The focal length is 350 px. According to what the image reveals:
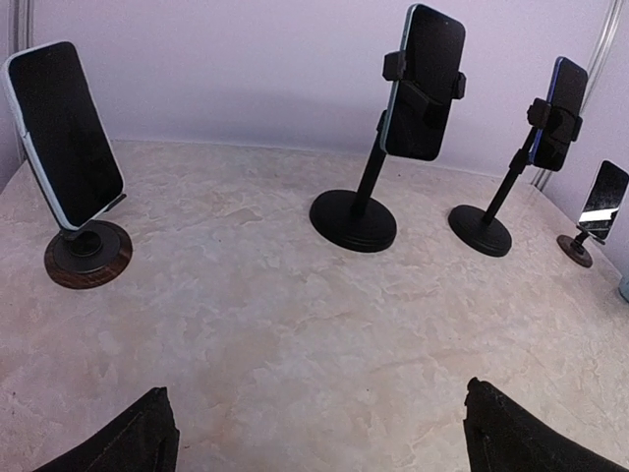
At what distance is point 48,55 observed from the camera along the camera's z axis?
182 mm

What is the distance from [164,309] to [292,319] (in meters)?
0.112

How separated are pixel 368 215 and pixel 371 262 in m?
0.072

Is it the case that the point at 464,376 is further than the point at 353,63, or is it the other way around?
the point at 353,63

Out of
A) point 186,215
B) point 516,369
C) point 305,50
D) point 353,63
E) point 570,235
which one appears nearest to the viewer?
point 516,369

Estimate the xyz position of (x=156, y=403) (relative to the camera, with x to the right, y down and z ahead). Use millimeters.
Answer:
(-45, 48, 84)

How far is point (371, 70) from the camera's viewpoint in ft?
1.803

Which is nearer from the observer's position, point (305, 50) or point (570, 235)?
point (305, 50)

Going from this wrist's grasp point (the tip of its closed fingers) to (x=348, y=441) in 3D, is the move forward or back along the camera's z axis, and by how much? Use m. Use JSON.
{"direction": "forward", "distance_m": 0.128}

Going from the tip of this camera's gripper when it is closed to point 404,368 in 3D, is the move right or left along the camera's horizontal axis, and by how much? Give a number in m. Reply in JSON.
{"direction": "right", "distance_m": 0.077}

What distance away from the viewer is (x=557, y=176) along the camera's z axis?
31.46 inches

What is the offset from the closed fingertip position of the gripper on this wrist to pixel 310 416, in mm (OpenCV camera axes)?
(-5, 81, 138)

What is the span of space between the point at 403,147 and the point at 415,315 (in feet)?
0.548

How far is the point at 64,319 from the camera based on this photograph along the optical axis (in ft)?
0.764

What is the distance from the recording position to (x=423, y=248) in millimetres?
438

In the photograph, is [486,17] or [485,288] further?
[486,17]

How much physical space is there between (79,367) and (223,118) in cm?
44.7

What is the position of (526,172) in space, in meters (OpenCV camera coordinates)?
(0.578, -0.176, 0.823)

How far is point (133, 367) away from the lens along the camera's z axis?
22.4cm

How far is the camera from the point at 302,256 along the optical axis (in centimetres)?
36.9

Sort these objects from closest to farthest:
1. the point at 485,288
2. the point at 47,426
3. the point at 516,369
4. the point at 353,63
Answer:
the point at 47,426 < the point at 516,369 < the point at 485,288 < the point at 353,63

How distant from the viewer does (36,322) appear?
22.0 cm

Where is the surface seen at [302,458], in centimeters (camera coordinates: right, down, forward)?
(-0.9, 15.2, 20.5)

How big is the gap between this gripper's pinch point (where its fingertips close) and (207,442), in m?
0.154

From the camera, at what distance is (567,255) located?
543 millimetres

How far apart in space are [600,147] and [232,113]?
87.7 cm

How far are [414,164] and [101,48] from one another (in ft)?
1.951
